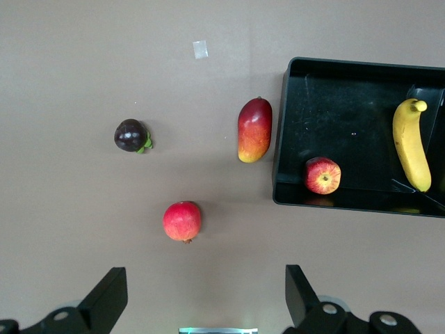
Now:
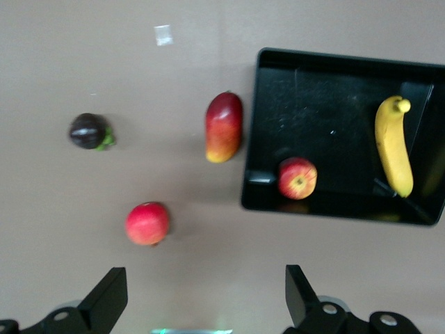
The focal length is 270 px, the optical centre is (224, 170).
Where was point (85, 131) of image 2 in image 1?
[129, 135]
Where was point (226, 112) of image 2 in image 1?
[257, 115]
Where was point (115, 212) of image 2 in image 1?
[150, 212]
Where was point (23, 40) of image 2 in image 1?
[77, 57]
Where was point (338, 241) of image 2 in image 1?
[361, 238]
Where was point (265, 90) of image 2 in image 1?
[291, 96]
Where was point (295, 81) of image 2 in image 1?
[318, 87]
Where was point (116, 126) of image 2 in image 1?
[156, 131]
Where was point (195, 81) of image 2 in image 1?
[228, 89]
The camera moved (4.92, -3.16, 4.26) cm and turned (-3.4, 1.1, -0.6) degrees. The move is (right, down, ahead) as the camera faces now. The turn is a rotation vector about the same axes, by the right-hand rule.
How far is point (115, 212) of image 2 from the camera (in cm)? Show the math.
In image 1: (150, 212)
Lens distortion: small
Corrected for the turn = (150, 212) rotated by (3.4, -1.1, 0.6) degrees = (145, 195)
Shift in x = 145 - 115 = 30 px
Pixels from centre = 145 - 224 = -79 px
Depth = (focal length * move right - pixels from centre * move ahead) / shift = (270 * 4.92 - (-79) * 4.26) / 30 = (1328.4 - (-336.54)) / 30 = 1664.94 / 30 = 55.5 cm
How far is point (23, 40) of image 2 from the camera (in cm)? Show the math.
In image 1: (77, 57)
Lens distortion: small
Corrected for the turn = (77, 57) rotated by (3.4, -1.1, 0.6) degrees = (67, 35)
Shift in x = 67 - 23 = 44 px
Pixels from centre = 67 - 224 = -157 px
Depth = (focal length * move right - pixels from centre * move ahead) / shift = (270 * 4.92 - (-157) * 4.26) / 44 = (1328.4 - (-668.82)) / 44 = 1997.22 / 44 = 45.4 cm
